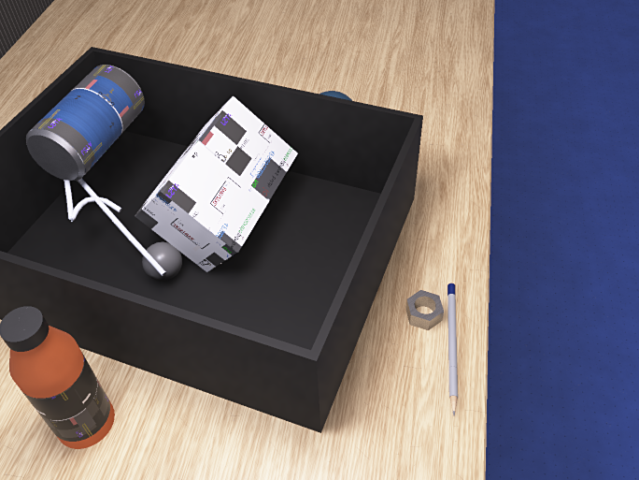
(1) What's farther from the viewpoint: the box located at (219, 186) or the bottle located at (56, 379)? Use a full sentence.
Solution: Measured from the camera, the farther of the box located at (219, 186) and the bottle located at (56, 379) is the box.
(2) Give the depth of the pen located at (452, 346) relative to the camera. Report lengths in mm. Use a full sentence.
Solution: The z-distance from the camera to the pen located at (452, 346) is 602 millimetres.
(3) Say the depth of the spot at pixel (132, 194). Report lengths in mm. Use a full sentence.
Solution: The distance between the camera and the spot at pixel (132, 194) comes out to 755 millimetres.
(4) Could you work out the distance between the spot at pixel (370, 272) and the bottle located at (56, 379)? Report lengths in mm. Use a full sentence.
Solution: The spot at pixel (370, 272) and the bottle located at (56, 379) are 275 millimetres apart.
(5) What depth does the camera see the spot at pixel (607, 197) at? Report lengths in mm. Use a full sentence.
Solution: From the viewpoint of this photo, the spot at pixel (607, 197) is 1709 millimetres away.
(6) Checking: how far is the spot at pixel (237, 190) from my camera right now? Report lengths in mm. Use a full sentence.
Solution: From where the picture was taken, the spot at pixel (237, 190) is about 648 millimetres away.
